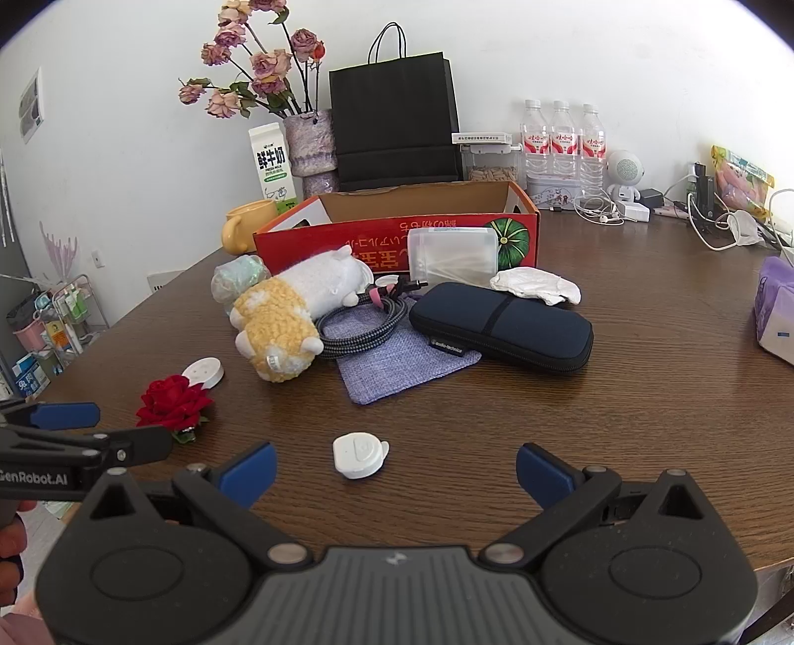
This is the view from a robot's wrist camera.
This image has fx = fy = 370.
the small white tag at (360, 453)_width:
3.0 cm
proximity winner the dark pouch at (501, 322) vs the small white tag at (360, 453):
the small white tag
